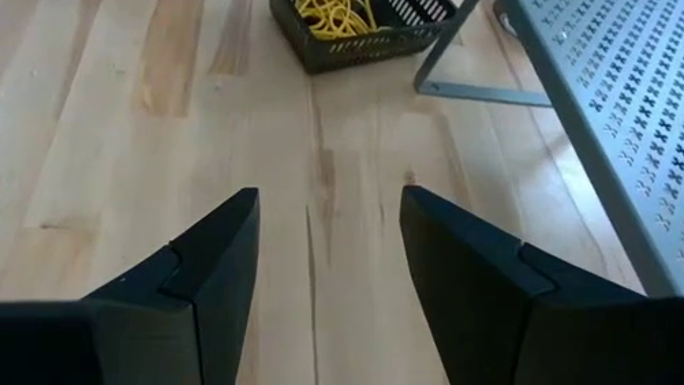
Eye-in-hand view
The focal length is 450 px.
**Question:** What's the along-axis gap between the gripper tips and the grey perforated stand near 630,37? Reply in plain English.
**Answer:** The forward distance from the fingertips along the approach axis to the grey perforated stand near 630,37 is 7.0 inches.

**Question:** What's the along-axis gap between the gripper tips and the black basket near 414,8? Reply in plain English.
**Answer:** The forward distance from the fingertips along the approach axis to the black basket near 414,8 is 13.8 inches.

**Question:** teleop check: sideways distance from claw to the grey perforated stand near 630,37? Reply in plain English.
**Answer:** The arm's lateral step to align the jaws with the grey perforated stand near 630,37 is 7.5 inches right.

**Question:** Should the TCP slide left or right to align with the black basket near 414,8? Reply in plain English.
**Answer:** To center on the black basket near 414,8, the arm must translate right.

